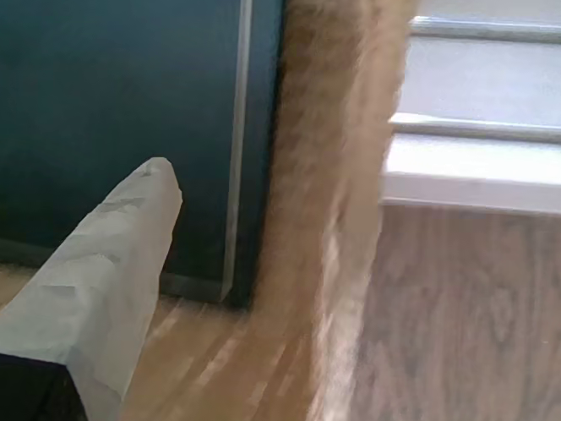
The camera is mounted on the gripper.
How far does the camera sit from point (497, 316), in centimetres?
30.5 centimetres.

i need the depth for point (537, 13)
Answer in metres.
0.214 metres.

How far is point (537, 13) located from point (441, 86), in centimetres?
4.8 centimetres.

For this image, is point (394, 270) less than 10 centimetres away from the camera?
No.

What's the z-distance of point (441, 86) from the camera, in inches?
8.9 inches.

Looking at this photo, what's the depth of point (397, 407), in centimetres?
32.3 centimetres.

